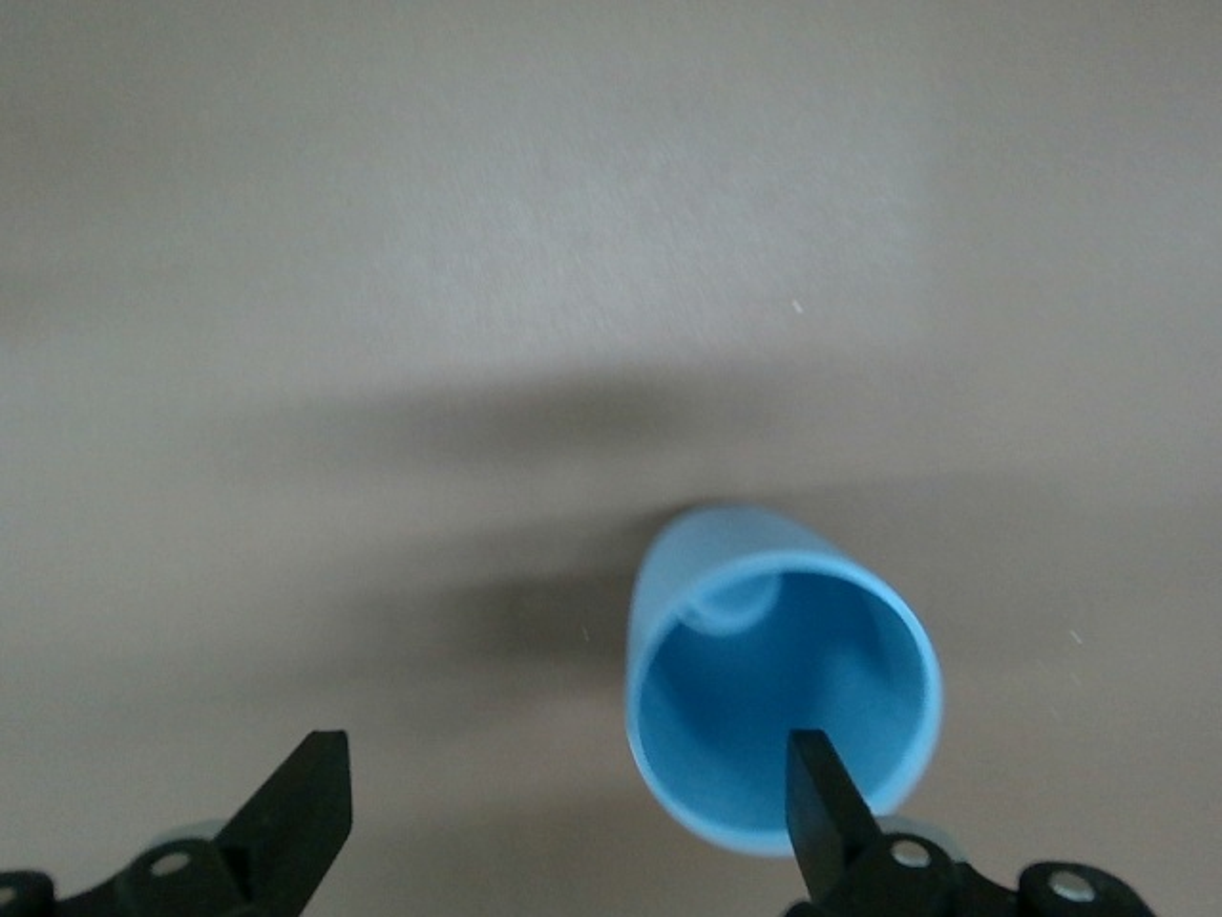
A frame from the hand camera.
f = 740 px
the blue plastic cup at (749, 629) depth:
291 mm
